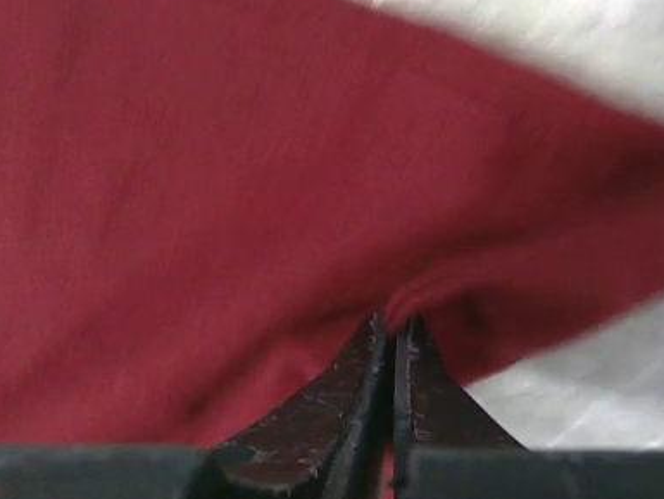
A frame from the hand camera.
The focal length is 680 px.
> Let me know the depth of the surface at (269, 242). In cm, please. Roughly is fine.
16 cm
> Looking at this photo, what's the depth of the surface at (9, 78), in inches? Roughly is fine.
6 in
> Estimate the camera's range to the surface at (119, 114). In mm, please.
160 mm
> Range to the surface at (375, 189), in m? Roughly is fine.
0.15 m
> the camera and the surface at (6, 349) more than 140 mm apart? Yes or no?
yes
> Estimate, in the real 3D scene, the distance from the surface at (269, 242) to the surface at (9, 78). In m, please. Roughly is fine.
0.07 m
